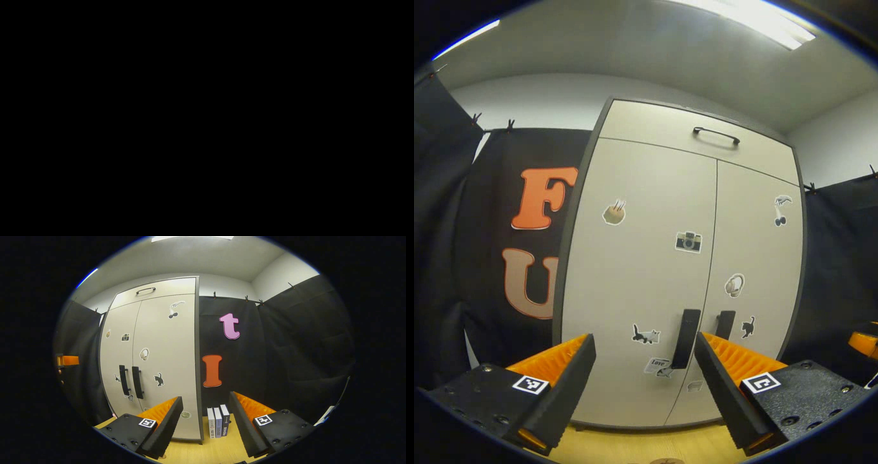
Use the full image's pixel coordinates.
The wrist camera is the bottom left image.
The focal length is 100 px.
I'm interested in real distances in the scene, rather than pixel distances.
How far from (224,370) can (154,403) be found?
0.588 metres

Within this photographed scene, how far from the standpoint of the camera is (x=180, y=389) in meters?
0.351

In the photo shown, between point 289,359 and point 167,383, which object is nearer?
point 167,383

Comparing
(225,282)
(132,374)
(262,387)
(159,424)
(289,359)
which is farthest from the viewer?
(225,282)

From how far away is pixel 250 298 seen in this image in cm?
92.0

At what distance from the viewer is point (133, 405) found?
33.4 centimetres

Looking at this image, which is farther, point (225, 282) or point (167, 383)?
point (225, 282)

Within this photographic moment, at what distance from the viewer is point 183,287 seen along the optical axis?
39.4cm

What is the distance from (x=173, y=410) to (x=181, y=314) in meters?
0.379

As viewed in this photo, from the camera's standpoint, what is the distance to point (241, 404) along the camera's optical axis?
0.335 ft

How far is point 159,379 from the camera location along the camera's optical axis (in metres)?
0.346

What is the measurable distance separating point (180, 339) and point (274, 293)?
1.340m

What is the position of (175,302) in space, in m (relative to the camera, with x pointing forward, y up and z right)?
(0.380, 0.246, -0.120)

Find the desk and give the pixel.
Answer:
(203, 450)

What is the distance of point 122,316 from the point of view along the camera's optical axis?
1.159 feet

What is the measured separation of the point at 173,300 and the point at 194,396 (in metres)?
0.467

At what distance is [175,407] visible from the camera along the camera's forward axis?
0.357 feet

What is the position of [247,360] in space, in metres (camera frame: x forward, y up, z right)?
(0.814, -0.083, 0.380)
